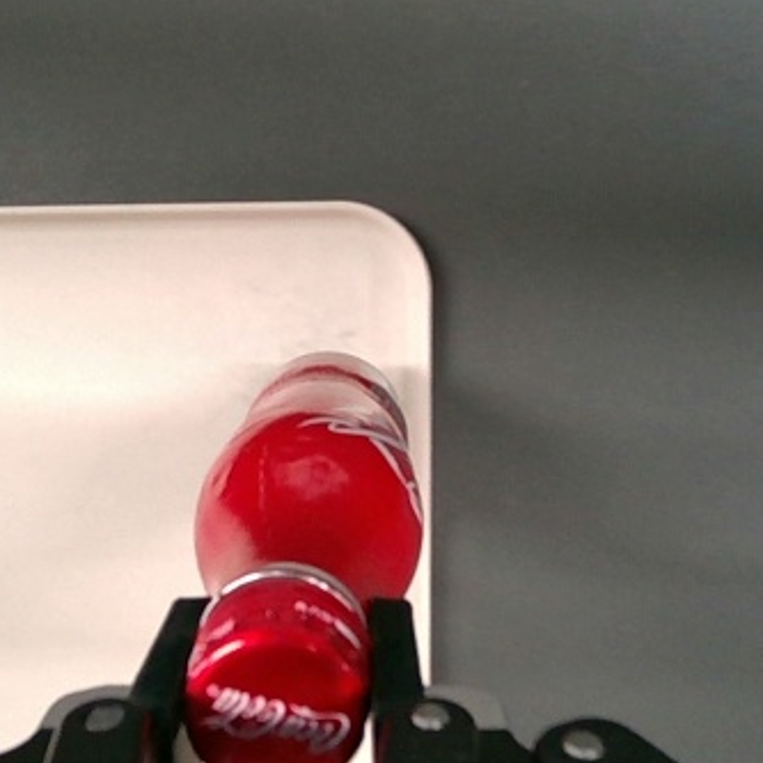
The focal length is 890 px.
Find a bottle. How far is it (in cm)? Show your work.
Position in the image: (310, 516)
Endpoints: (199, 568), (408, 579)
Span in the image = √((408 - 199)² + (579 - 568)²) = 209 px
True span ≈ 4.2 cm
Depth = focal length · true span / span in the image = 890 · 4.2 / 209 = 17.9 cm
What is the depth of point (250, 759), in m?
0.123
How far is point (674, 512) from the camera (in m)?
0.336
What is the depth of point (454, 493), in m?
0.340
